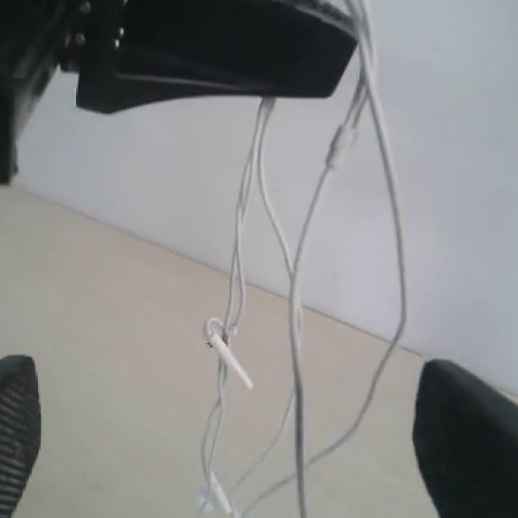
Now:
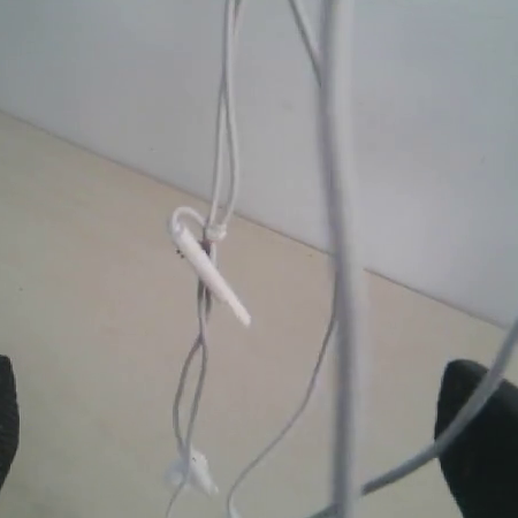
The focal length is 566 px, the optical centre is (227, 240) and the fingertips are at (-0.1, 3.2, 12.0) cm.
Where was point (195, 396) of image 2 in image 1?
[214, 441]
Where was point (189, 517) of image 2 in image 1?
out of view
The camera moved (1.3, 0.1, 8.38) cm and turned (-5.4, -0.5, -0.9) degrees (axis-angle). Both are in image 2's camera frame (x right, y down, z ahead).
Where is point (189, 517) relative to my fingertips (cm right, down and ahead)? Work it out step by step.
Match in image 1: out of view, so can't triangulate
Depth ≈ 29.6 cm
Right of the camera ≈ -2.0 cm
Down from the camera ≈ 14.3 cm
From the fingertips = (right, down, depth) − fingertips = (-2.0, 14.3, 29.6) − (-0.1, 3.2, 12.0) = (-1.9, 11.1, 17.6) cm
Between the fingers? no
